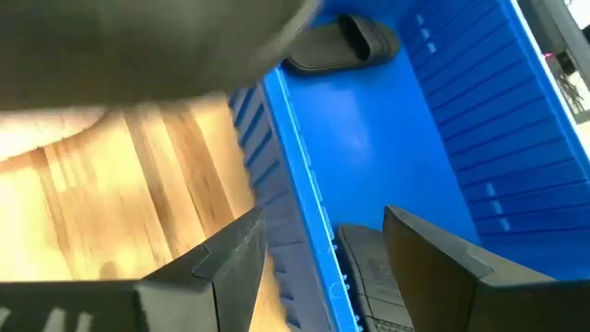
[request] The surface at (34,313) is how far from the surface at (472,128)?
[reply] About 63.3cm
[request] The surface at (142,147) is how far from the surface at (170,132)?
[reply] About 4.1cm
[request] The surface at (272,80) is how far from the surface at (276,99)?
[reply] About 1.8cm
[request] State how much farther from the camera the surface at (108,118) is than the surface at (272,80).
[reply] About 12.5cm
[request] How much distance separates the camera from the surface at (276,99)?
[reply] About 25.2cm
[request] Has the surface at (34,313) got more than 8cm of space between it and the camera?
[reply] Nope
[request] Estimate depth: the surface at (142,147).
[reply] About 38.8cm
[request] How far away from the viewer does the surface at (472,128) sit?
[reply] About 55.4cm
